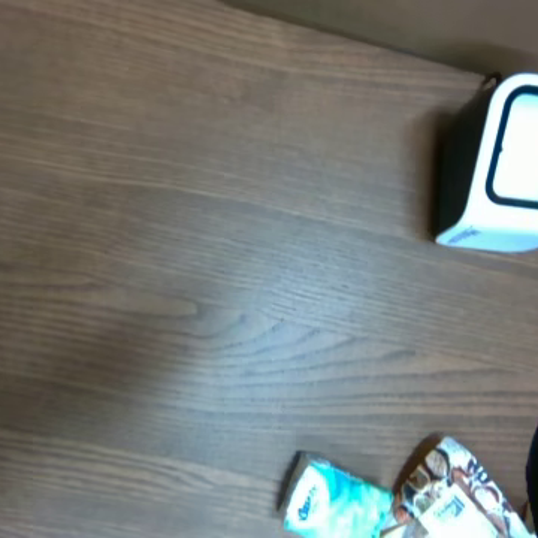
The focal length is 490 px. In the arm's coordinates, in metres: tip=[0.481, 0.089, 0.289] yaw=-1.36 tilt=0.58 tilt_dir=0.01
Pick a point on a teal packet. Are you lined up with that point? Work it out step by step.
Teal packet: at (335, 507)
Spot straight below the gripper: (176, 352)
Offset right in the picture ≈ 0.120 m
Offset up in the picture ≈ -0.113 m
Picture right, in the arm's axes = (cos(yaw), sin(yaw)) = (cos(-1.36), sin(-1.36)) = (0.209, -0.978)
Picture up, in the arm's axes = (-sin(yaw), cos(yaw)) = (0.978, 0.209)
Move = offset right · picture right + offset up · picture up = 0.120 · (0.209, -0.978) + (-0.113) · (0.978, 0.209) = (-0.085, -0.141) m
Goal = tip + move = (0.481, 0.089) + (-0.085, -0.141) = (0.396, -0.052) m
Length of the move = √((-0.085)² + (-0.141)²) = 0.165 m
Lined up (within 0.02 m)? 0.165 ≥ 0.02, so no
